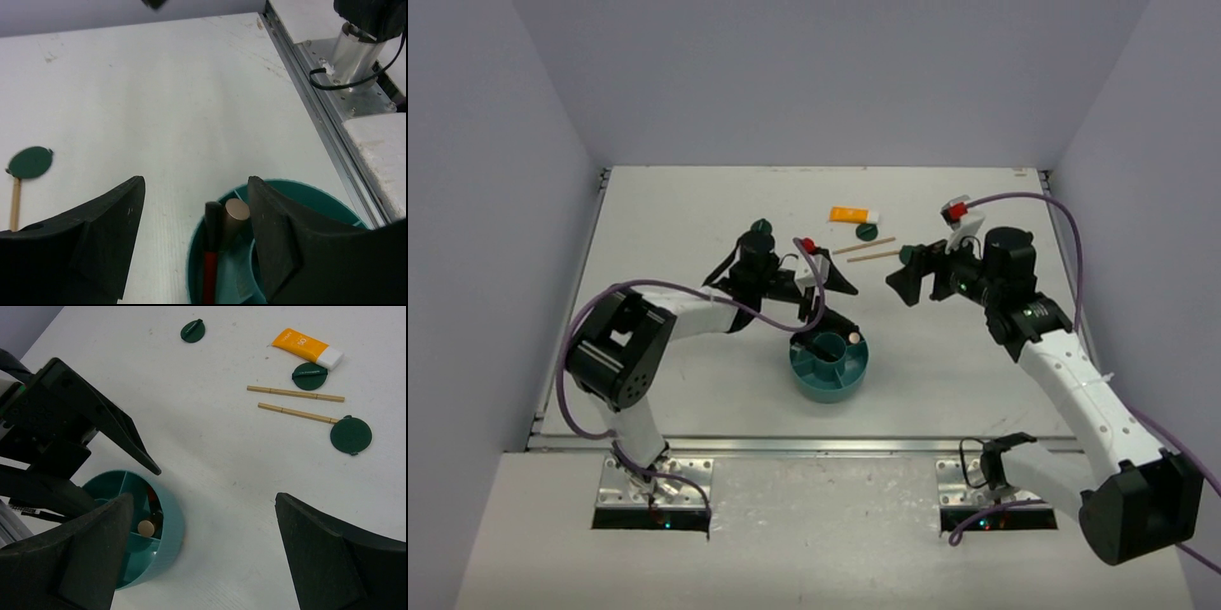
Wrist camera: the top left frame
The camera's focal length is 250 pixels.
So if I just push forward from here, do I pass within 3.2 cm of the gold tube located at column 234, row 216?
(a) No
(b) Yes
(a) No
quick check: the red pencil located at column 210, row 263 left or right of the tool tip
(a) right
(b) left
(a) right
